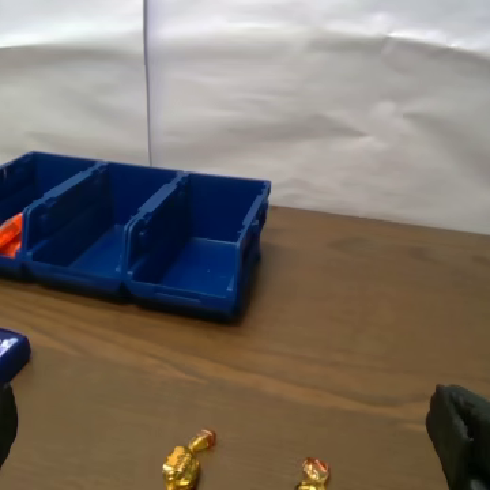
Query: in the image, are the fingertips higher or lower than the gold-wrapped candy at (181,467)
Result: higher
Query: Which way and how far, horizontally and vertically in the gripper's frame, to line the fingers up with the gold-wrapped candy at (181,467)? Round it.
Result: 3 cm left, 16 cm down
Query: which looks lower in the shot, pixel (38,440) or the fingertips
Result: pixel (38,440)
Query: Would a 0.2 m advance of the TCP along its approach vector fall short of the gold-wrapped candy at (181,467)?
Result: no
